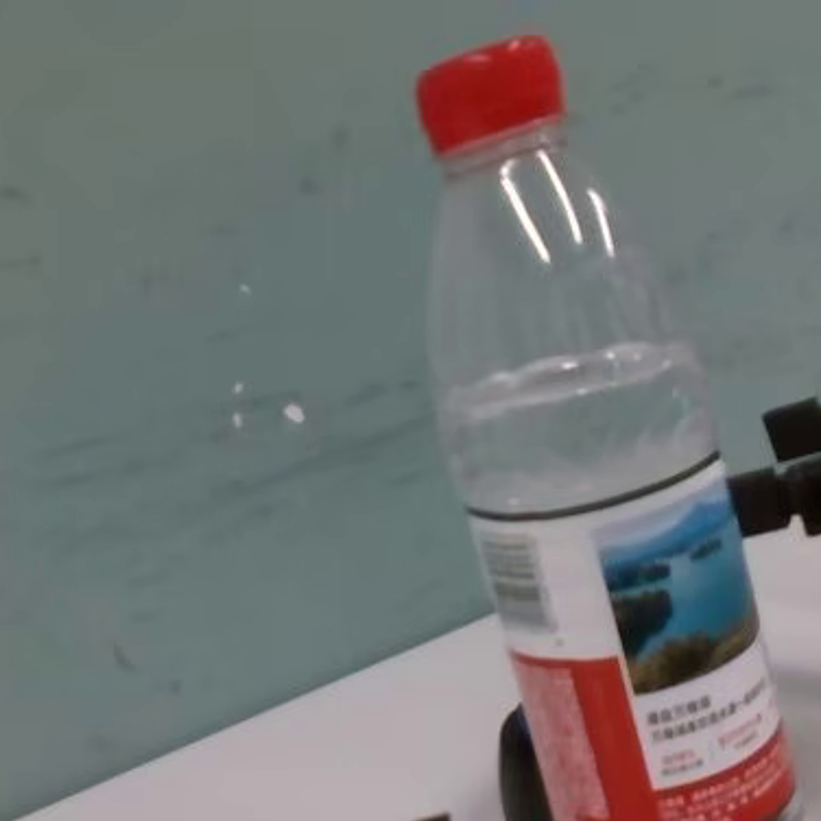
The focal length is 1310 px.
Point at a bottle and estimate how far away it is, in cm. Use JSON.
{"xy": [579, 442], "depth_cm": 28.8}
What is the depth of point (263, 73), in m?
0.556
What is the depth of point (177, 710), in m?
0.574
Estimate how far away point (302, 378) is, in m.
0.581
